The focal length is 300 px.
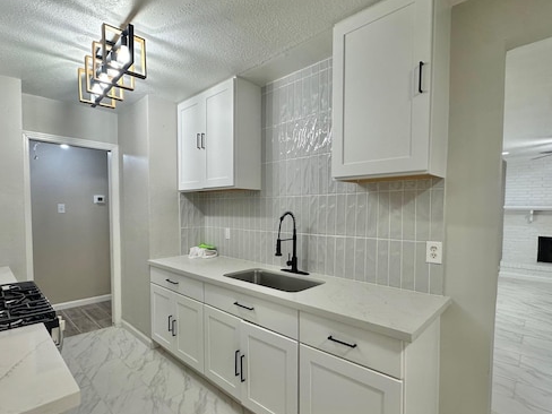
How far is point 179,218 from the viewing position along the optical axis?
2.94 metres

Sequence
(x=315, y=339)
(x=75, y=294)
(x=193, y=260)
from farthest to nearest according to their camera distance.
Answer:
(x=75, y=294), (x=193, y=260), (x=315, y=339)

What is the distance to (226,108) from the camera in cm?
239

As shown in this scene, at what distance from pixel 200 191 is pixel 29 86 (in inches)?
63.8

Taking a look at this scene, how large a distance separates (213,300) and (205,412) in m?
0.71

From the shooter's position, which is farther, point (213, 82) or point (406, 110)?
point (213, 82)

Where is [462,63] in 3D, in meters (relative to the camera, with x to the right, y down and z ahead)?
(0.92, -0.71, 1.60)

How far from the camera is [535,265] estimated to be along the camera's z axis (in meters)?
6.15

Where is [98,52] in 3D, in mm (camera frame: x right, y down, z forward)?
(-970, -838, 1654)

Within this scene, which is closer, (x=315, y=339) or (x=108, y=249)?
(x=315, y=339)

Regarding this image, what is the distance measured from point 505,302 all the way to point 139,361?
4.88 m

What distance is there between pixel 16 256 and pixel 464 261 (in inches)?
121

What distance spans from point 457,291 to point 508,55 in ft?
6.21

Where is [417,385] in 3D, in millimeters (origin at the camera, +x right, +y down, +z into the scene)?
(624, 790, 1329)

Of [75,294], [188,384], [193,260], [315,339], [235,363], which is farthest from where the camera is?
[75,294]

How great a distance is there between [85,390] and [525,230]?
7.74 metres

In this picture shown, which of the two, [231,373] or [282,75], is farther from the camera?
[282,75]

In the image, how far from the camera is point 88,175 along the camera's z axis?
3.89 m

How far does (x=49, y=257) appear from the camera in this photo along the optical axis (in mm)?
3589

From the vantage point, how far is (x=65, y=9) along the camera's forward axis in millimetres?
1550

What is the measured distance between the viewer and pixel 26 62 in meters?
2.07

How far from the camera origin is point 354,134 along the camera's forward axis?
1.65 metres

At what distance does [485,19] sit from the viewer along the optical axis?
1548 mm
